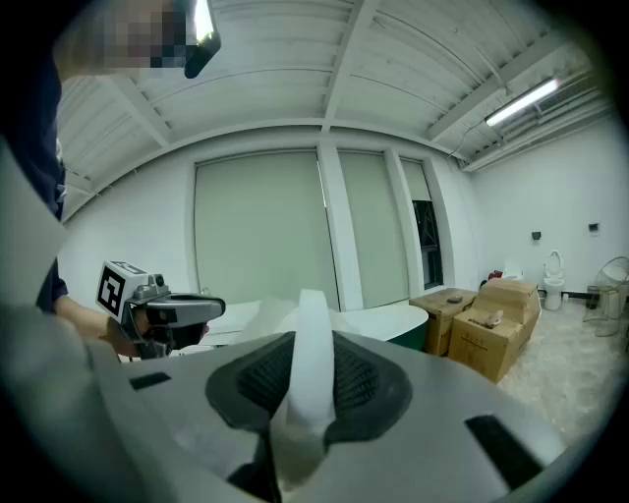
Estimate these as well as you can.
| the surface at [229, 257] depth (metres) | 1.4 |
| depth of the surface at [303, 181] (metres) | 1.5 |
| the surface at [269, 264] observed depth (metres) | 1.4 |
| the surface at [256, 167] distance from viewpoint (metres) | 1.5 |
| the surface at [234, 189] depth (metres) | 1.4 |
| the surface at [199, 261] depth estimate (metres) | 1.3 |
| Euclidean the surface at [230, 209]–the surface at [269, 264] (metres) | 0.7 |
